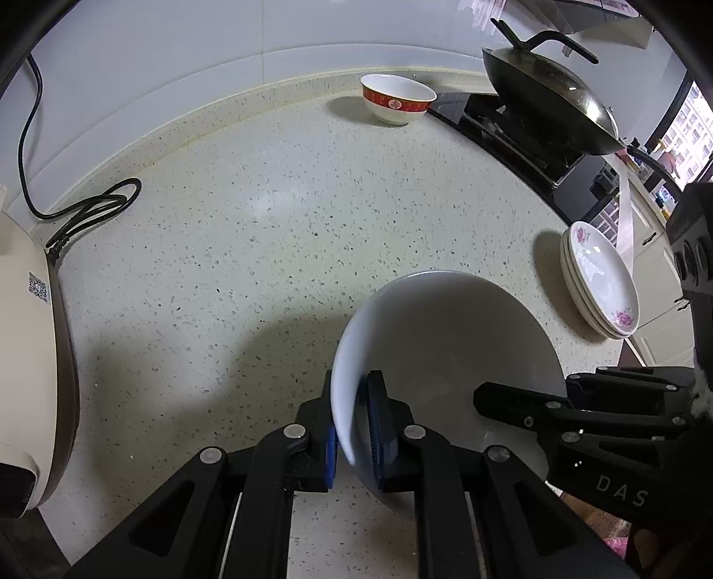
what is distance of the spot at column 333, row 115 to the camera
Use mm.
About 310 mm
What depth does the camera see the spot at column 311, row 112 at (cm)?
About 31.0 cm
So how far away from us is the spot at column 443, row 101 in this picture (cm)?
About 37.7 cm
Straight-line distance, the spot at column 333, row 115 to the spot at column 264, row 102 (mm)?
About 101 mm
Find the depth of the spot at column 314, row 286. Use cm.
About 20.0 cm
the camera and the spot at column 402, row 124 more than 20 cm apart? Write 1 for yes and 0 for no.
1
